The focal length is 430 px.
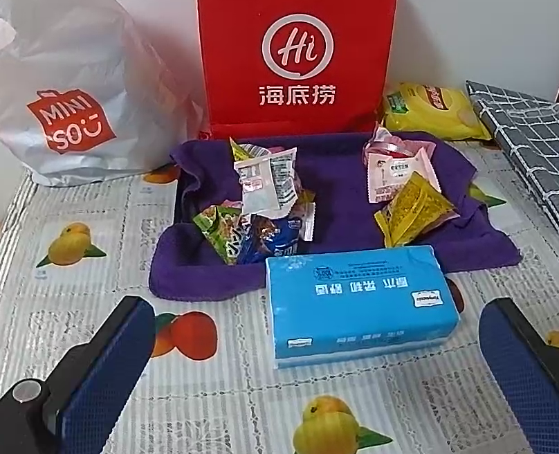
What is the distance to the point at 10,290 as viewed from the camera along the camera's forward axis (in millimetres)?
403

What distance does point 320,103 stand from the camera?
20.32 inches

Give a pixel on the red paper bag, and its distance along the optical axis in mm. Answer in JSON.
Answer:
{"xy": [298, 36], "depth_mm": 449}

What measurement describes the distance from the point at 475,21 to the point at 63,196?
67.5 centimetres

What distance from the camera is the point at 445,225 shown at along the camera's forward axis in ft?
1.505

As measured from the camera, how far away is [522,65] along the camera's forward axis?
25.33 inches

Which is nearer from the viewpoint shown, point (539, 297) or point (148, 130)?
point (539, 297)

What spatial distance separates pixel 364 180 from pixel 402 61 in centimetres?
24.4

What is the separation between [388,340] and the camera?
0.334 m

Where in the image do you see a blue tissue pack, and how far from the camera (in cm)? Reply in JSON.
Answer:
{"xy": [360, 302], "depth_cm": 33.4}

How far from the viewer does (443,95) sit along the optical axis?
0.597 meters

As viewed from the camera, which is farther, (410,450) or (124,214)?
(124,214)

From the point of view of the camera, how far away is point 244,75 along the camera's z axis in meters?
0.482

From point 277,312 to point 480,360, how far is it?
0.645 feet

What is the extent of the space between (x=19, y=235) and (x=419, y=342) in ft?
1.531

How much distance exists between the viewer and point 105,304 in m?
0.399

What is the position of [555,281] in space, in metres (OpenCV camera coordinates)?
(0.307, 0.069, 0.403)

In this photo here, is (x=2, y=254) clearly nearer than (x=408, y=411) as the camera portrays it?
No

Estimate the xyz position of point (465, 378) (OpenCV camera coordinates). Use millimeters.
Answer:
(163, 140, 339)
